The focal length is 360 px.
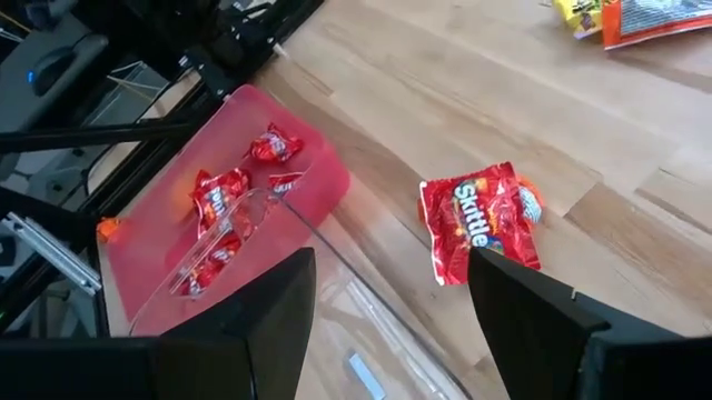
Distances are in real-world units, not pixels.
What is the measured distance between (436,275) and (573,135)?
0.525 ft

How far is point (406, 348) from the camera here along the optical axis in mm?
279

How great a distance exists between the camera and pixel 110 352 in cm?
3.4

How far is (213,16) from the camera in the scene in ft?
1.58

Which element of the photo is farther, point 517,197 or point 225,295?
point 225,295

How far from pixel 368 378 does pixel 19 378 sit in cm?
27.8

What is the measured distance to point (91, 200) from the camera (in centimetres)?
58.1

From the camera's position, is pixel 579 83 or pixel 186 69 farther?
pixel 186 69

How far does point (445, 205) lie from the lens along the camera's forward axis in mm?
279

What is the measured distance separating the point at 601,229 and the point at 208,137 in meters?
0.41

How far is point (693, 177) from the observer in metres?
0.24

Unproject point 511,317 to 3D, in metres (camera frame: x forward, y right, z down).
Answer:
(0.081, 0.033, 0.026)

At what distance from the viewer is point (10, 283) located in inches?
23.17

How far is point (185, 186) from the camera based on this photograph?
443 millimetres

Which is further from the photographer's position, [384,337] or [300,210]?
[300,210]

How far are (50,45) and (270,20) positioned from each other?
77.1cm

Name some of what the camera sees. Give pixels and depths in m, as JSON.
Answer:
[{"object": "red packet", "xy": [478, 223], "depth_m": 0.261}]

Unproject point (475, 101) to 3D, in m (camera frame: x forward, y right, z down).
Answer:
(0.347, 0.108, -0.095)
